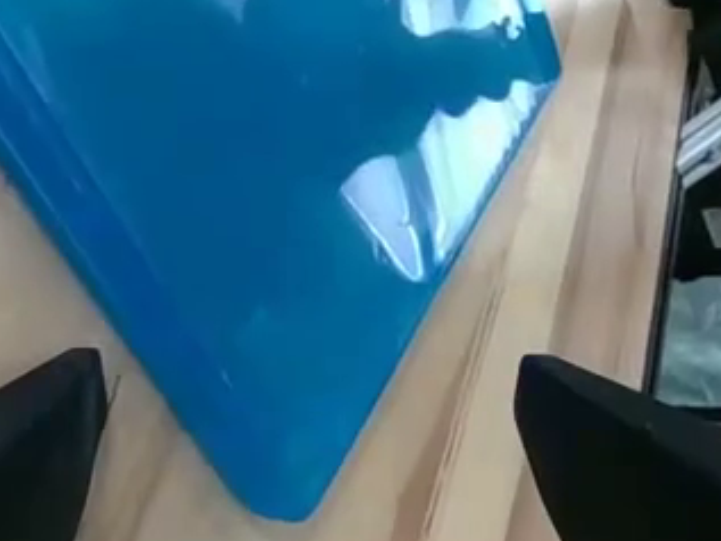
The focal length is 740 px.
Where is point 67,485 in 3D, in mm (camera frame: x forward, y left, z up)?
(88, 37, -27)

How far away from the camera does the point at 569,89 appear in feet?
0.902

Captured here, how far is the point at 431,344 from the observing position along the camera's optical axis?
0.618 feet

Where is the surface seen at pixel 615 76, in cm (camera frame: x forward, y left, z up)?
(31.7, -10.2, 8.0)

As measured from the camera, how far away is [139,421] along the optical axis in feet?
0.372

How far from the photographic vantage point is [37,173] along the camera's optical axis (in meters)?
0.098

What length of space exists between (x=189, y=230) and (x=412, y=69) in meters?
0.085

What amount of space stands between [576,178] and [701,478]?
212mm

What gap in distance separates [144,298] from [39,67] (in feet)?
0.125

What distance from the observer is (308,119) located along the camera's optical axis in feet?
0.488

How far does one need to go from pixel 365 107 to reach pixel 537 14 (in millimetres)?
111

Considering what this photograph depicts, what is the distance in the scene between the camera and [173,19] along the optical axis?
4.75 inches

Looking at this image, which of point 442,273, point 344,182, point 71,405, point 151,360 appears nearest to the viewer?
point 71,405

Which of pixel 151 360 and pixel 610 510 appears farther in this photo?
pixel 151 360

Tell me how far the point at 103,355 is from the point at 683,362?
2.452 m

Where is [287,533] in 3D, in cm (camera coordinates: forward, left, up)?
(14.1, 1.4, -5.1)

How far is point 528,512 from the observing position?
0.758 ft

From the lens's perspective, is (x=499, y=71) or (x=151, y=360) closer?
(x=151, y=360)

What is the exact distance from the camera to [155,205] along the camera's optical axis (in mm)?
116

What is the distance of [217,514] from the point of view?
0.126 metres

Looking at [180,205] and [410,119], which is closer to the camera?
[180,205]

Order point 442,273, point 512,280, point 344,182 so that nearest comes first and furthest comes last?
point 344,182
point 442,273
point 512,280

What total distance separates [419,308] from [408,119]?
0.045m
